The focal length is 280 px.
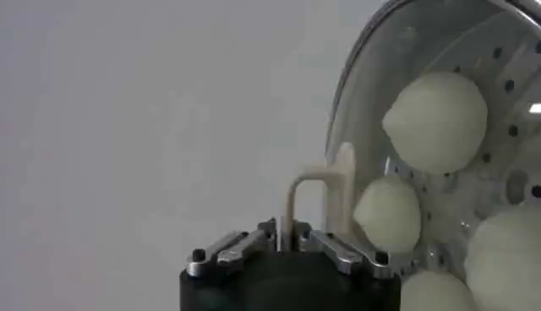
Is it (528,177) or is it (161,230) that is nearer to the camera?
(528,177)

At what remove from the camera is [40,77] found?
0.463 m

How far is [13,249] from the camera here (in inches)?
19.93

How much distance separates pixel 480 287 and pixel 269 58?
1.415ft

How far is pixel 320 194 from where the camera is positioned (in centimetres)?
53.4

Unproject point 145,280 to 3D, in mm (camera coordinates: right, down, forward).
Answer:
(-236, 241, 533)

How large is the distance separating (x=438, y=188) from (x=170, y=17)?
45.6cm

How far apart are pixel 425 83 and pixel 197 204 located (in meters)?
0.422

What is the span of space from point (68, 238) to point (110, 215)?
0.090 metres

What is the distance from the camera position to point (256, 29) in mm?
470

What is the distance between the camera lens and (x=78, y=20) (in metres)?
0.450

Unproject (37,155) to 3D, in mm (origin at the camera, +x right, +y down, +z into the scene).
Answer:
(-404, 0, 484)

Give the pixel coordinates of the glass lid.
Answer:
(422, 127)

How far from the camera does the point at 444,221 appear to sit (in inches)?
8.71

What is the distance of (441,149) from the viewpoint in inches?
7.59

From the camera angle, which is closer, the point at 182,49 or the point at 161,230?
the point at 182,49

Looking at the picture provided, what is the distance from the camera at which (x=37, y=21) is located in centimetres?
44.8

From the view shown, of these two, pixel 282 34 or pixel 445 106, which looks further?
pixel 282 34
